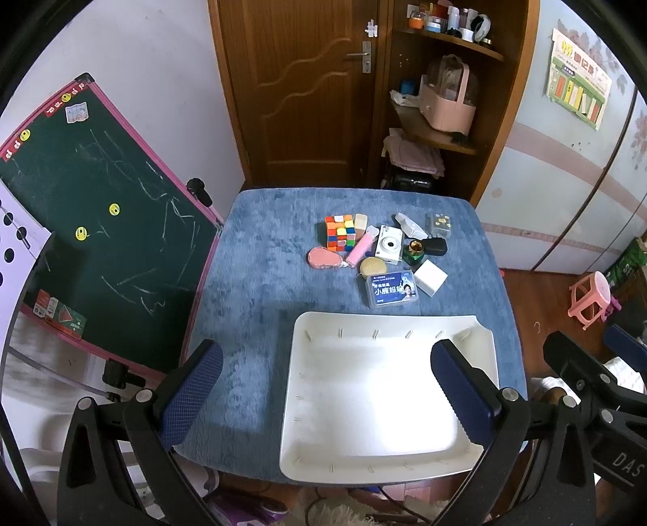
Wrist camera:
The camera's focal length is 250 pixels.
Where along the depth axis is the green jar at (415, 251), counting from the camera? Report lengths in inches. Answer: 18.1 inches
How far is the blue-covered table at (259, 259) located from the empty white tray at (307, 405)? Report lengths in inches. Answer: 11.7 inches
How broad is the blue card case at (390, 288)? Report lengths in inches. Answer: 2.3 inches
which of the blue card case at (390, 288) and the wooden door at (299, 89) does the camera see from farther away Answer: The wooden door
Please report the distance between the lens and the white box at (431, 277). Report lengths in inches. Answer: 17.2 inches
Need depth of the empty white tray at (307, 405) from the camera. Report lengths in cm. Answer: 34.5 centimeters
